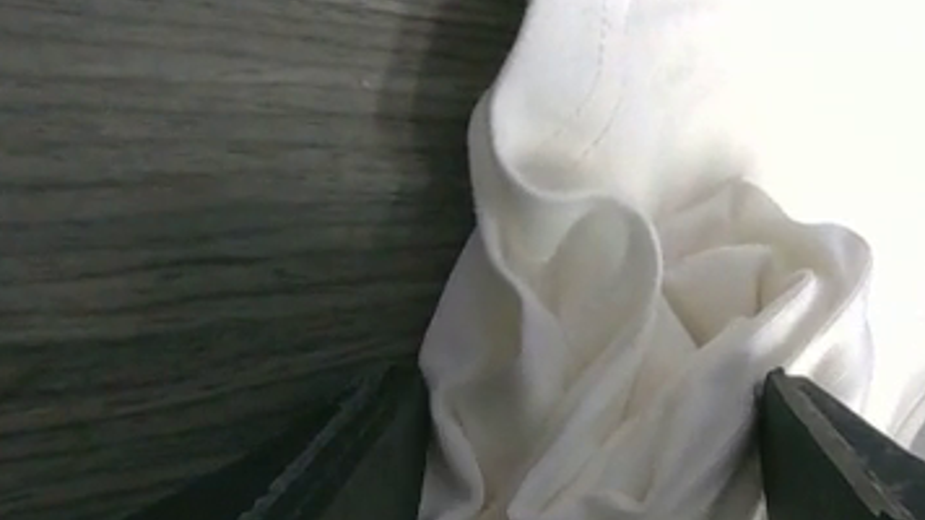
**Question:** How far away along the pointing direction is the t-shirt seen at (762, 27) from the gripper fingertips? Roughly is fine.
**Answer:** Roughly 6 cm

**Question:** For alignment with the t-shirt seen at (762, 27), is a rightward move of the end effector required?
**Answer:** Yes

